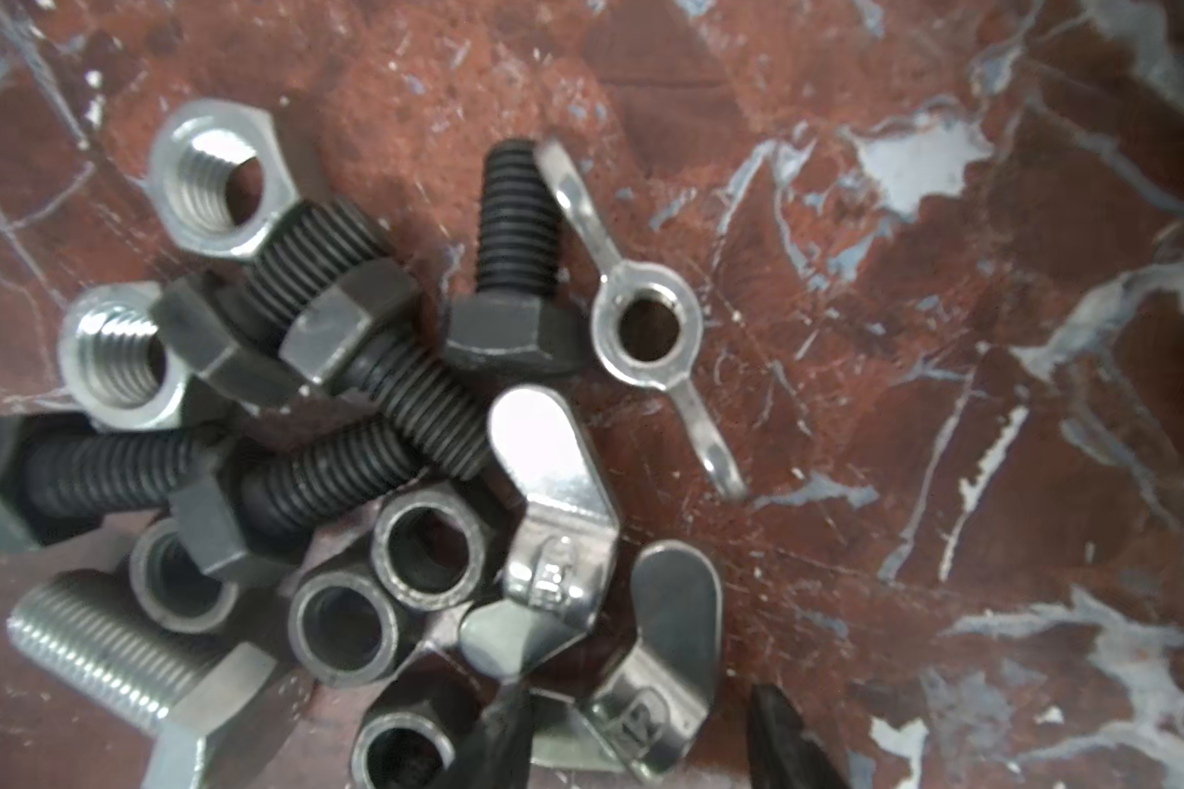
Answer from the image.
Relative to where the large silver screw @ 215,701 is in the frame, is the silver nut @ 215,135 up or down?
up

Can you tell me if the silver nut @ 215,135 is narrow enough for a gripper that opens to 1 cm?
no

